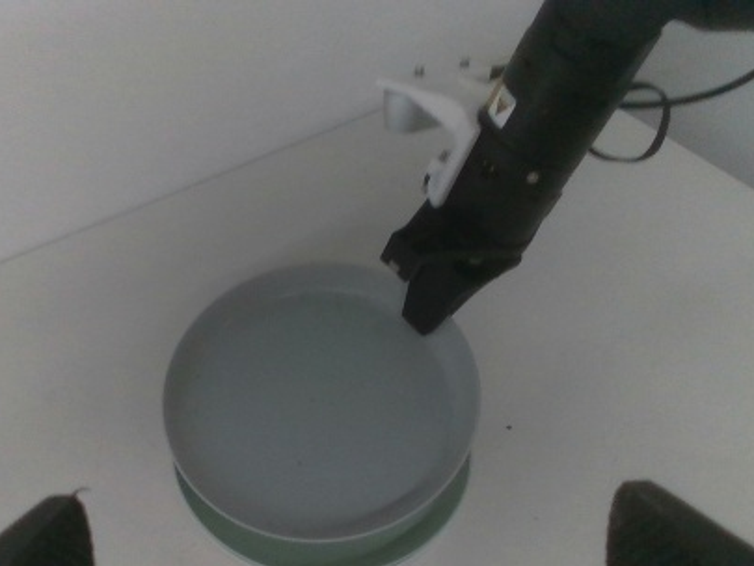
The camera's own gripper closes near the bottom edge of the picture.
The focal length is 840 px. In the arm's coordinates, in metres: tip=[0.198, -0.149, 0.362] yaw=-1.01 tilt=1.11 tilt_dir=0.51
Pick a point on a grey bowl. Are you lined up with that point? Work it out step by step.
Grey bowl: pixel (323, 390)
Going straight down, the gripper lands: below the image
Offset right in the image ≈ 0.024 m
Offset up in the image ≈ 0.267 m
Image right, in the arm's axes = (cos(yaw), sin(yaw)) = (cos(-1.01), sin(-1.01)) = (0.532, -0.847)
Image up, in the arm's axes = (-sin(yaw), cos(yaw)) = (0.847, 0.532)
Move = offset right × image right + offset up × image up = 0.024 × (0.532, -0.847) + 0.267 × (0.847, 0.532) = (0.239, 0.122) m
New position = tip + move = (0.198, -0.149) + (0.239, 0.122) = (0.437, -0.027) m
Length of the move = √(0.239² + 0.122²) = 0.268 m
Lined up (within 0.02 m)? 0.268 ≥ 0.02, so no
